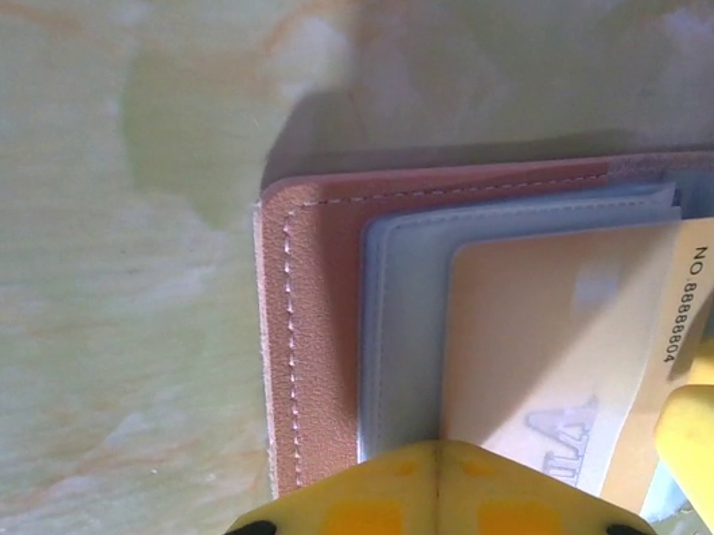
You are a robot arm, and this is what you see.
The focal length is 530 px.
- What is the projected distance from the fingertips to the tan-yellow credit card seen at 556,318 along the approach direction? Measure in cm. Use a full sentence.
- Along where the gripper points, the separation between its tips and the tan-yellow credit card seen at 556,318 is 0.6cm.
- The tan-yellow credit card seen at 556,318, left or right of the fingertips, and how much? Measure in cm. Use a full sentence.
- The off-center distance of the tan-yellow credit card seen at 556,318 from the gripper centerline is 2.0cm right.
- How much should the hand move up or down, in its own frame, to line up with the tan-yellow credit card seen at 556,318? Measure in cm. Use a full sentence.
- From the hand camera's perspective, the tan-yellow credit card seen at 556,318 is offset from the gripper centerline by 2.1cm up.
